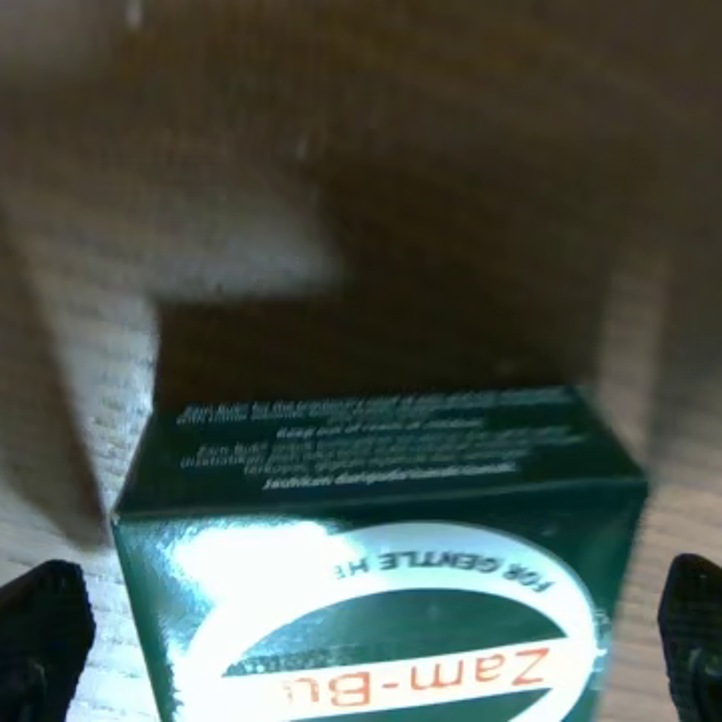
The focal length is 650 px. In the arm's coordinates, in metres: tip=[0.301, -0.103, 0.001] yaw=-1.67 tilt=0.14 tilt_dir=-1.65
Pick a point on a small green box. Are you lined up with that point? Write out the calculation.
Small green box: pixel (376, 542)
Spot straight below the gripper: (351, 593)
Offset right in the image: about 0.001 m
Offset up in the image: about 0.021 m
Image right, in the arm's axes = (cos(yaw), sin(yaw)) = (cos(-1.67), sin(-1.67)) = (-0.099, -0.995)
Image up, in the arm's axes = (-sin(yaw), cos(yaw)) = (0.995, -0.099)
Move = offset right * image right + offset up * image up = 0.001 * (-0.099, -0.995) + 0.021 * (0.995, -0.099) = (0.021, -0.003) m
Target = tip + move = (0.301, -0.103) + (0.021, -0.003) = (0.322, -0.106) m
Length of the move = sqrt(0.021^2 + (-0.003)^2) = 0.021 m
Lined up (within 0.02 m)? 0.021 >= 0.02, so no
